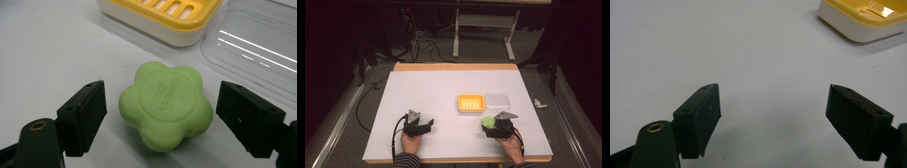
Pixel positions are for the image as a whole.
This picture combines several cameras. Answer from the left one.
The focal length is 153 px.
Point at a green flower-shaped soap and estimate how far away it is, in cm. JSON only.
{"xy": [166, 105], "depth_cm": 9.7}
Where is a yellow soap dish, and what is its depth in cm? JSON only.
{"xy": [165, 13], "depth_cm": 13.6}
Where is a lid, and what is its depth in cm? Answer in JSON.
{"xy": [255, 42], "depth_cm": 16.6}
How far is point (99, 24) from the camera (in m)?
0.184
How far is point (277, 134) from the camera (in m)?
0.066
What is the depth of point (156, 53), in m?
0.161
